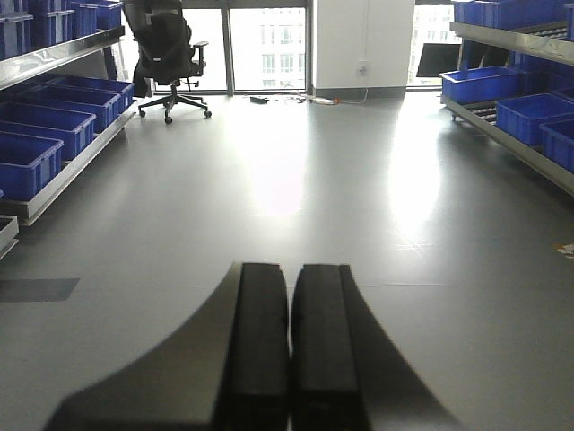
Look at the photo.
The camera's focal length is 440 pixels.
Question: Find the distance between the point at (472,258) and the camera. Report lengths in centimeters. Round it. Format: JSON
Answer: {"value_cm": 178}

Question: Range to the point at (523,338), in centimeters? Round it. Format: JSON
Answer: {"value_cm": 137}

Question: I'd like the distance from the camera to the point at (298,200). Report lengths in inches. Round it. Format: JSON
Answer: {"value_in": 90}

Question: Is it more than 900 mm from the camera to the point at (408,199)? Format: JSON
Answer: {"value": true}

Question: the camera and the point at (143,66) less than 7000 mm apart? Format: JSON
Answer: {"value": true}

